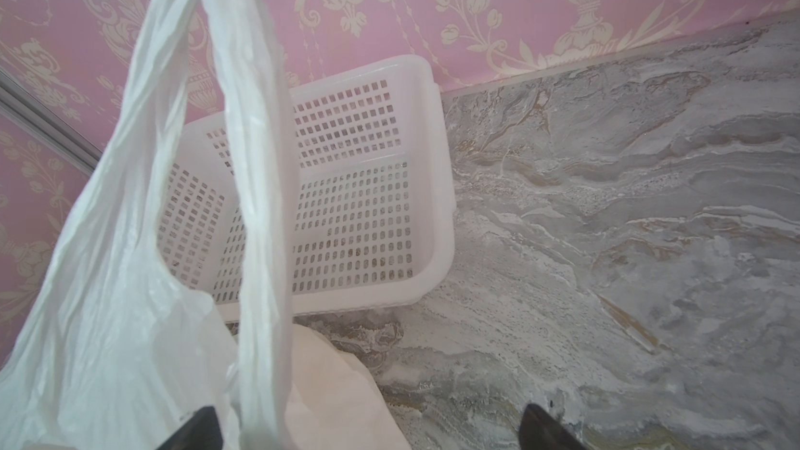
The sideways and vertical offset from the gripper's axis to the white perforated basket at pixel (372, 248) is 0.010 meters to the right and 0.088 meters down.
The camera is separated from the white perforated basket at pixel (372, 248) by 0.366 meters.
